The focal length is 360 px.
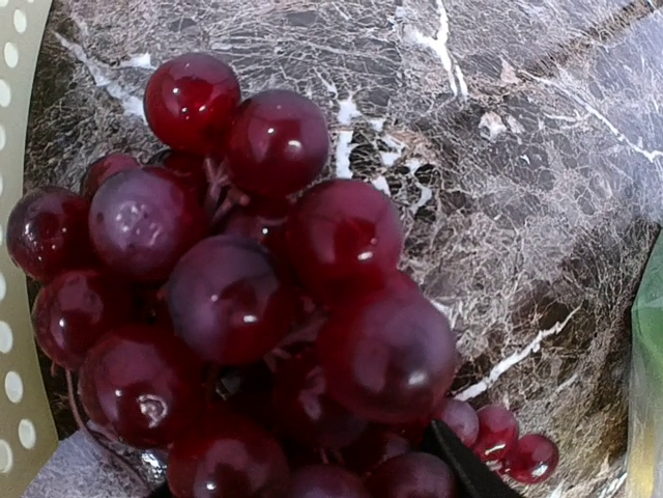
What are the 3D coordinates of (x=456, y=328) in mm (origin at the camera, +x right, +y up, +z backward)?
(50, -29, -126)

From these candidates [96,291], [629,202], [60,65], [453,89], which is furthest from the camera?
[629,202]

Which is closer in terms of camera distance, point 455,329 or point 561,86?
point 455,329

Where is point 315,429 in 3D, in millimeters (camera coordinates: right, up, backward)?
(-1, -34, -61)

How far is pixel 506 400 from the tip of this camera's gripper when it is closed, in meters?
0.086

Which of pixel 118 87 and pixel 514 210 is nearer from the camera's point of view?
pixel 118 87

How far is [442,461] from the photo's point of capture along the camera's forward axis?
67 mm

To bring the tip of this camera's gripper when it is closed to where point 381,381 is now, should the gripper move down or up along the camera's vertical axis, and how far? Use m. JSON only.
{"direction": "up", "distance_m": 0.033}

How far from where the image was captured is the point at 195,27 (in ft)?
0.362

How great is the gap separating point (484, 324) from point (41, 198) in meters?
0.151

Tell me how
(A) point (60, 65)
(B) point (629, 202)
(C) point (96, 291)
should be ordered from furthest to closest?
(B) point (629, 202), (A) point (60, 65), (C) point (96, 291)

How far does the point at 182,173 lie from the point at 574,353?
184 millimetres

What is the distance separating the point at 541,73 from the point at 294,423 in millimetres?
197

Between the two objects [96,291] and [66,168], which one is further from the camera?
[66,168]

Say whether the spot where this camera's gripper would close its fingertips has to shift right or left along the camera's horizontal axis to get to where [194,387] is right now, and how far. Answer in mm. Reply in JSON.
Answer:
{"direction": "left", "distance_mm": 26}

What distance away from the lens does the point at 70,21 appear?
0.323 ft

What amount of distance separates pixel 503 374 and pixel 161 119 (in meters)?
0.150

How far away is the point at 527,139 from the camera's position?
141 mm

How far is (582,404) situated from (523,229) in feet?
0.346

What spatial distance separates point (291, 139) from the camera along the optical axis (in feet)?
0.217

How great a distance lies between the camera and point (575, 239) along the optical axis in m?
0.145

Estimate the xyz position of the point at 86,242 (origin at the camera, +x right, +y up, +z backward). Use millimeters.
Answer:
(-56, 2, -72)

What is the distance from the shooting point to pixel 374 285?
2.57 inches

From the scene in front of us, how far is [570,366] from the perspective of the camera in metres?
0.141

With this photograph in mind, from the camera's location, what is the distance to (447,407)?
10.3cm

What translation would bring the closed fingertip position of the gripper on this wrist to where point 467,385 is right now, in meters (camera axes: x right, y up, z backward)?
(0.055, 0.001, -0.033)
